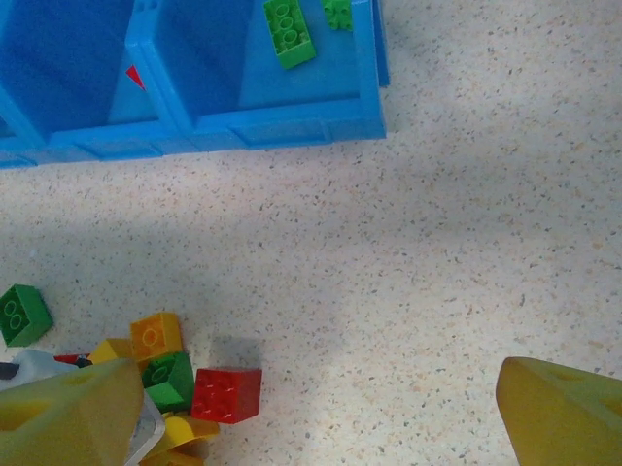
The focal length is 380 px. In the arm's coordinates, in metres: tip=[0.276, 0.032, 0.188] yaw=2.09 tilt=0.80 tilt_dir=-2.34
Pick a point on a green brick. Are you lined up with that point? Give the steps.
Green brick: at (24, 316)
Going straight down, the gripper lands at: (391, 363)
Error right in the picture ≈ -0.319 m
Error up in the picture ≈ 0.039 m
Picture right, in the arm's axes = (cos(yaw), sin(yaw)) = (cos(2.09), sin(2.09)) = (-0.496, 0.868)
Picture up, in the arm's axes = (-sin(yaw), cos(yaw)) = (-0.868, -0.496)
Move = error right × picture right + error up × picture up = -0.319 × (-0.496, 0.868) + 0.039 × (-0.868, -0.496) = (0.124, -0.296) m
Target = tip + move = (0.276, 0.032) + (0.124, -0.296) = (0.400, -0.264) m
Length of the move = √(0.124² + (-0.296)²) = 0.321 m
Lined up (within 0.02 m)? 0.321 ≥ 0.02, so no
